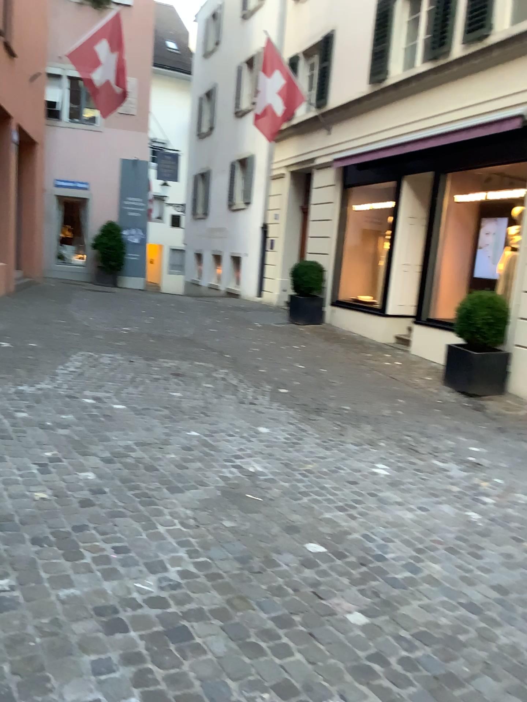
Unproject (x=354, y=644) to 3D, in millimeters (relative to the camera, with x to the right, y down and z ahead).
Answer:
(336, 1106, 2139)

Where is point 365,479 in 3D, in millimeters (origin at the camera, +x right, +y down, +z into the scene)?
(707, 942, 4016)

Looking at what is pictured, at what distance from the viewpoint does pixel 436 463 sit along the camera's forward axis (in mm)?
4699

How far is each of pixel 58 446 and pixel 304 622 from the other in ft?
6.62

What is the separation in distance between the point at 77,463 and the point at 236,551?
122 centimetres

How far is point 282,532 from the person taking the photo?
297 centimetres

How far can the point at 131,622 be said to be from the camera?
2018mm

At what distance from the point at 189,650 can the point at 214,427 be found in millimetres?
2703

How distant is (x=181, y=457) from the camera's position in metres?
3.80

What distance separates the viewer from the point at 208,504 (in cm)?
313

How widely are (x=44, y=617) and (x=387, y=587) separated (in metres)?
1.45

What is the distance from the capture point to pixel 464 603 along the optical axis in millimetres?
2588

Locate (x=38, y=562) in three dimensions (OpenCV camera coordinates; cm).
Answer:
(-88, 86, 229)

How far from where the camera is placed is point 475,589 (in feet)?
8.98

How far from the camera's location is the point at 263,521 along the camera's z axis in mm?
3057

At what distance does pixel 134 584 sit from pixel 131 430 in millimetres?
2018

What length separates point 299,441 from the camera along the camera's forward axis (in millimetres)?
4633
